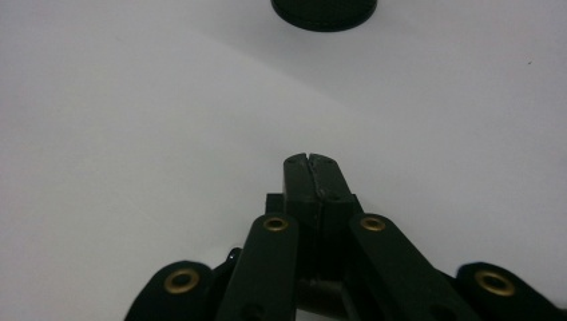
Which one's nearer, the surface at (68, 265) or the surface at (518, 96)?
the surface at (68, 265)

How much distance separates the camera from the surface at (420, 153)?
around 16.0 cm

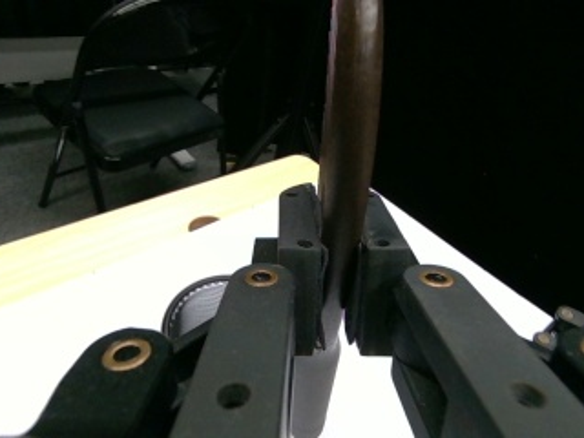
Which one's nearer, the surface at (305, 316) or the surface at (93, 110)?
the surface at (305, 316)

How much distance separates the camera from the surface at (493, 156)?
around 104.1 cm

